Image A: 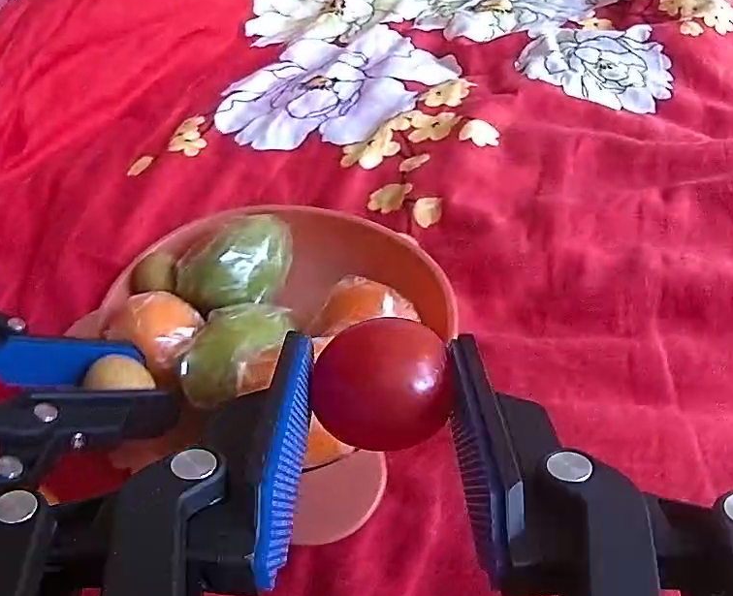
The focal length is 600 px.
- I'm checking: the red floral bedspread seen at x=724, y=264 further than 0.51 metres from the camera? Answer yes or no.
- No.
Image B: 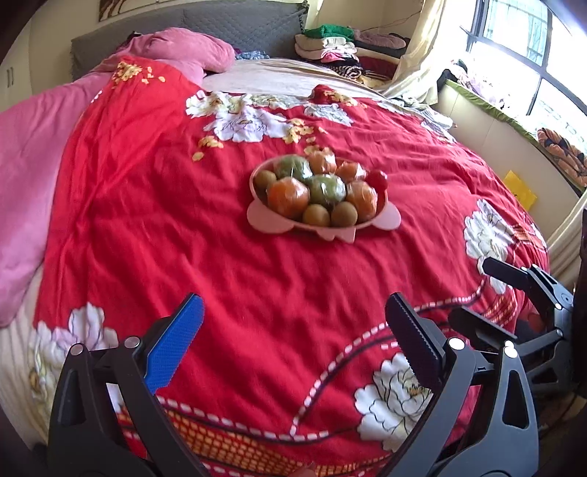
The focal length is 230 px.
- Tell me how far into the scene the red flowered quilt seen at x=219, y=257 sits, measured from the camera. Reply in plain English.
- I'd say 0.185 metres.
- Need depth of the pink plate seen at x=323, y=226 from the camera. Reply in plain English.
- About 0.207 metres.
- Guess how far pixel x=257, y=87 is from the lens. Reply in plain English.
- Around 0.625 metres.
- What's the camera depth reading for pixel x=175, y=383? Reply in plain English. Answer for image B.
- Close to 0.108 metres.
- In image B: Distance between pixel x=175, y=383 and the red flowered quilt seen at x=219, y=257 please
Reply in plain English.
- approx 0.111 metres
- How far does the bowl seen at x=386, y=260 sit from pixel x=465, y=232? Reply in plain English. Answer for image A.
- Best guess: 0.039 metres.
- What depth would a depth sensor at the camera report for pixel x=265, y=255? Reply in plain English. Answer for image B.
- 0.192 metres.
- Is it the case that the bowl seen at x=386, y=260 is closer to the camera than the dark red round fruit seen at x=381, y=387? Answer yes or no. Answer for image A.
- No.
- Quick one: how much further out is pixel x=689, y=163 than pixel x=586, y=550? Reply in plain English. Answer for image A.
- 0.185 metres more distance.
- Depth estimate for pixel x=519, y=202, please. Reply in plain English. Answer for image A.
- Close to 0.263 metres.
